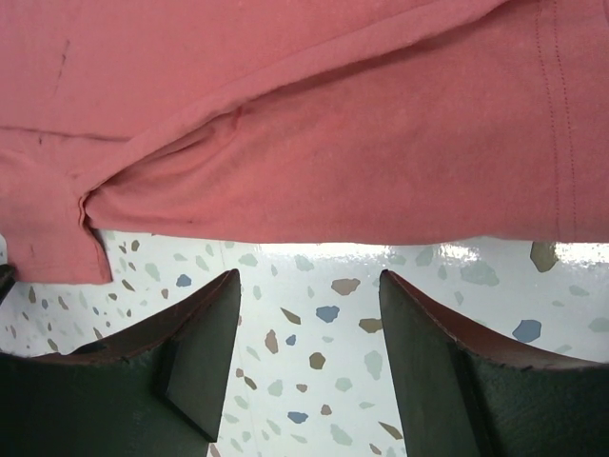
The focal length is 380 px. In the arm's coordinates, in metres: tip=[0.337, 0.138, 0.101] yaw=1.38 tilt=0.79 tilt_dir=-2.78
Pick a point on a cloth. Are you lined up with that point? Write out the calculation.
Cloth: pixel (269, 121)
Spot straight below the gripper: (379, 234)
Offset right in the picture ≈ -0.074 m
Offset up in the picture ≈ 0.067 m
Picture right, in the arm's axes = (cos(yaw), sin(yaw)) = (cos(1.38), sin(1.38)) = (0.190, 0.982)
Picture up, in the arm's axes = (-sin(yaw), cos(yaw)) = (-0.982, 0.190)
Move = offset right × picture right + offset up × picture up = -0.074 × (0.190, 0.982) + 0.067 × (-0.982, 0.190) = (-0.080, -0.060) m
Target = tip + move = (0.337, 0.138) + (-0.080, -0.060) = (0.257, 0.078) m
Length of the move = √((-0.080)² + (-0.060)²) = 0.100 m
Lined up (within 0.02 m)? 0.100 ≥ 0.02, so no
